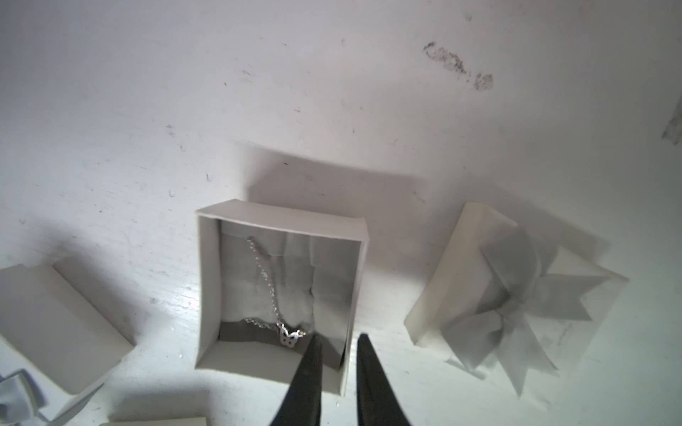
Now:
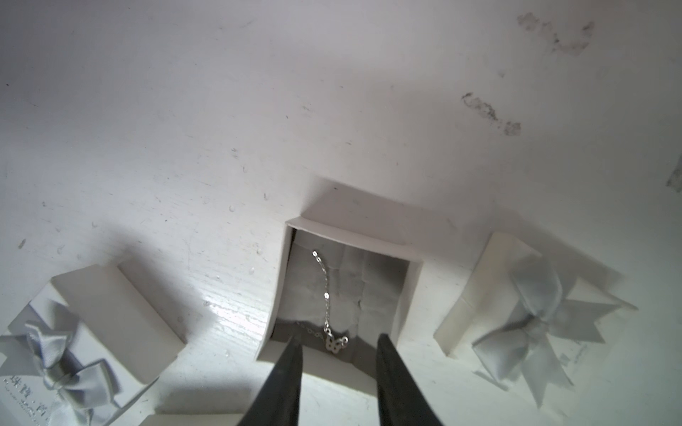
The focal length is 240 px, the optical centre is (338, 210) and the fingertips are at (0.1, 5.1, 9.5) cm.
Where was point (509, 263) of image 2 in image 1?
[481, 237]
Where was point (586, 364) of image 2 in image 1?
[571, 345]
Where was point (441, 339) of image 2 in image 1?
[411, 326]
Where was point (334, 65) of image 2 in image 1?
[275, 19]
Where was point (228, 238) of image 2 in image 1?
[171, 227]
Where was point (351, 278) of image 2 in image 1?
[298, 264]
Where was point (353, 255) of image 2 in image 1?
[297, 238]
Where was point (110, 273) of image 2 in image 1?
[41, 273]
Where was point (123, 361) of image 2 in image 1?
[47, 371]
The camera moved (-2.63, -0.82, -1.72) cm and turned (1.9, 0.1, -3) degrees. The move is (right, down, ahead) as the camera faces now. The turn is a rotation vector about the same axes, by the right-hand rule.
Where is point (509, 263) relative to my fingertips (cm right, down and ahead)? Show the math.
Same point in image 1: (481, 237)
Lens distortion: small
With the camera's turn undone = (481, 237) rotated by (-1.9, -0.1, 3) degrees = (479, 253)
Parallax in x = 479 - 509 = -30 px
Pixels from centre = 479 - 338 = 141 px
Depth = (focal length × move right - pixels from centre × move ahead) / parallax = (240 × (-2.63) - 141 × (-1.72)) / (-30) = (-631.2 - (-242.52)) / (-30) = -388.68 / (-30) = 13.0 cm
Right of the camera ≈ 9.3 cm
Down from the camera ≈ 2.7 cm
Offset = (right, down, depth) - fingertips = (9.3, 2.7, 13.0) - (0.1, 5.1, 9.5) = (9.2, -2.4, 3.5) cm
If I closed now, would that point be between the fingertips? no
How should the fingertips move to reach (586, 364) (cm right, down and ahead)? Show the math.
Same point in image 1: (571, 345)
Lens distortion: small
With the camera's turn undone = (571, 345) rotated by (-1.9, -0.1, 3) degrees = (567, 368)
Parallax in x = 567 - 586 = -19 px
Pixels from centre = 567 - 338 = 229 px
Depth = (focal length × move right - pixels from centre × move ahead) / parallax = (240 × (-2.63) - 229 × (-1.72)) / (-19) = (-631.2 - (-393.88)) / (-19) = -237.32 / (-19) = 12.5 cm
Right of the camera ≈ 12.9 cm
Down from the camera ≈ 7.5 cm
Offset = (right, down, depth) - fingertips = (12.9, 7.5, 12.5) - (0.1, 5.1, 9.5) = (12.8, 2.4, 3.0) cm
If I closed now, would that point be between the fingertips? no
